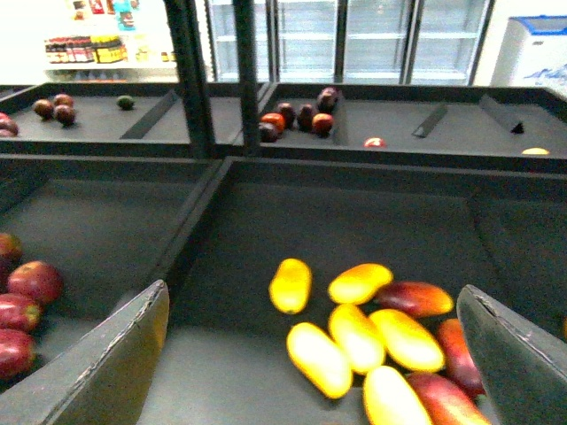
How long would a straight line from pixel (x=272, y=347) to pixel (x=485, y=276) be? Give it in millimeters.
My estimate is 437mm.
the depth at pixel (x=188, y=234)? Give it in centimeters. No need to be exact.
That's 71cm.
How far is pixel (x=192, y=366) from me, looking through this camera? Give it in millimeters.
I'd say 533mm.
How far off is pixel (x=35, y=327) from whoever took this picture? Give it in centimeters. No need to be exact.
About 59cm.
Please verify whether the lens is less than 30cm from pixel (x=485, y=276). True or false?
False
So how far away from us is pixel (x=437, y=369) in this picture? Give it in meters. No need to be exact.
Maybe 0.48m.
